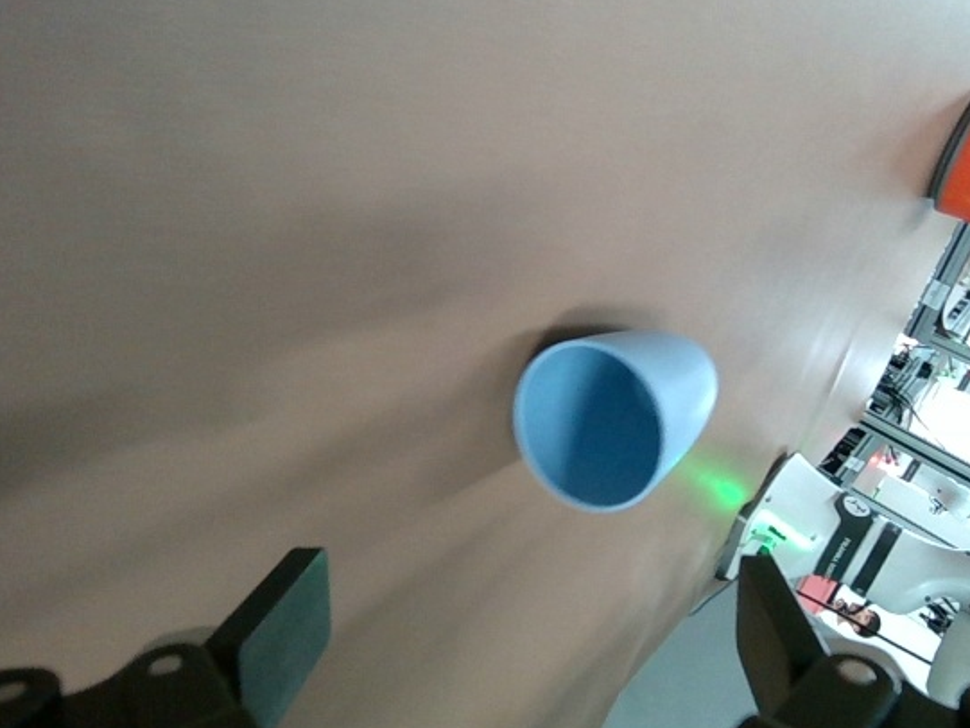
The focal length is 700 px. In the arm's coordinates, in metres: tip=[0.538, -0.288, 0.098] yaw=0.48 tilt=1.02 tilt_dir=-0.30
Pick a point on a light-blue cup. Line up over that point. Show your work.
Light-blue cup: at (610, 411)
Spot straight below the gripper: (286, 388)
Gap right in the picture ≈ 0.145 m
Gap up in the picture ≈ -0.127 m
Picture right, in the arm's axes = (cos(yaw), sin(yaw)) = (cos(0.48), sin(0.48)) = (0.887, 0.462)
Picture up, in the arm's axes = (-sin(yaw), cos(yaw)) = (-0.462, 0.887)
Move = gap right × picture right + gap up × picture up = 0.145 × (0.887, 0.462) + (-0.127) × (-0.462, 0.887) = (0.187, -0.046) m
Goal = tip + move = (0.538, -0.288) + (0.187, -0.046) = (0.725, -0.334) m
Distance to move = √(0.187² + (-0.046)²) = 0.193 m
Lined up to begin with (within 0.02 m)? 0.193 ≥ 0.02, so no
